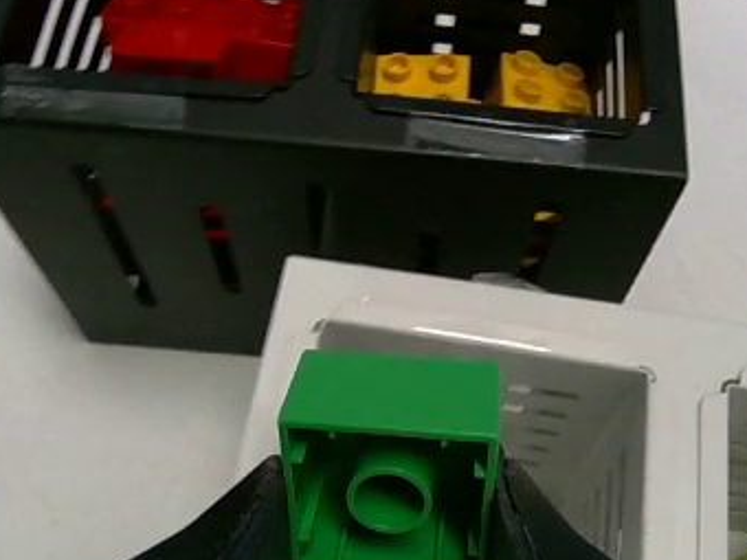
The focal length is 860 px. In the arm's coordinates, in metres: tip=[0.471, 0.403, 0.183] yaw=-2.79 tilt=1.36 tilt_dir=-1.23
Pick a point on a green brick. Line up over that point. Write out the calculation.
Green brick: at (392, 438)
Where the gripper would land: (392, 479)
Offset right in the picture ≈ 0.000 m
Offset up in the picture ≈ -0.001 m
Picture right, in the arm's axes = (cos(yaw), sin(yaw)) = (cos(-2.79), sin(-2.79)) = (-0.939, -0.344)
Picture up, in the arm's axes = (-sin(yaw), cos(yaw)) = (0.344, -0.939)
Move = offset right * picture right + offset up * picture up = 0.000 * (-0.939, -0.344) + (-0.001) * (0.344, -0.939) = (0.000, 0.001) m
Target = tip + move = (0.471, 0.403) + (0.000, 0.001) = (0.471, 0.404) m
Distance to move = sqrt(0.000^2 + 0.001^2) = 0.001 m
Lined up already (within 0.02 m)? 0.001 < 0.02, so yes
